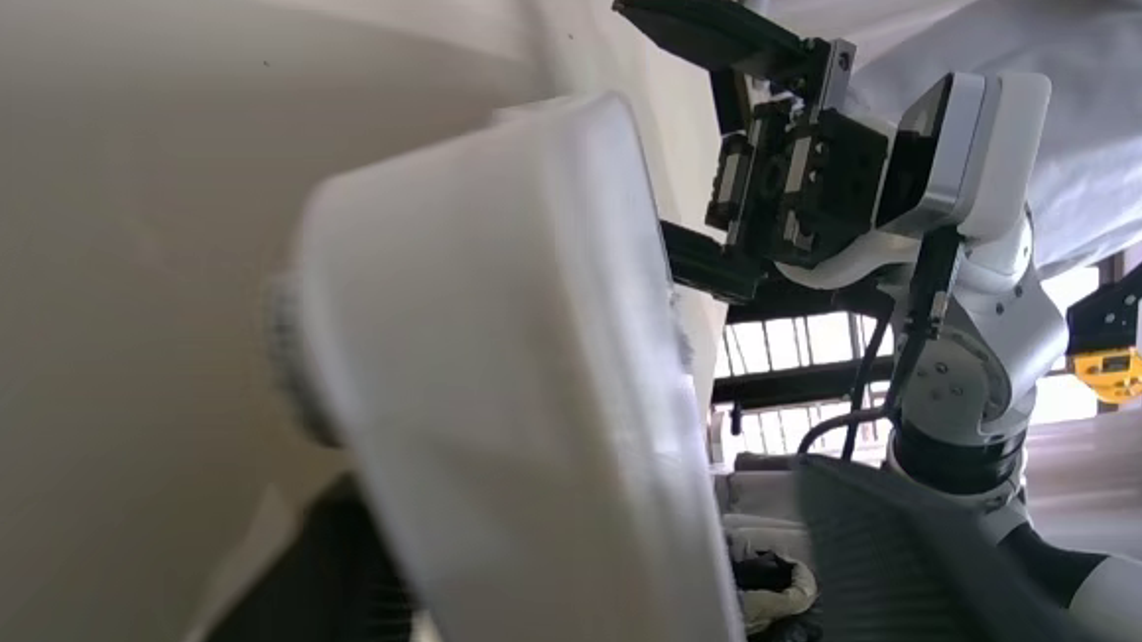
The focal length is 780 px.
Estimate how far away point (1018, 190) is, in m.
0.221
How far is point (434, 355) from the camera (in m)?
0.067
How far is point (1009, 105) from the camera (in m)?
0.222
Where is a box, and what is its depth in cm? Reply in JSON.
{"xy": [536, 497], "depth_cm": 6.9}
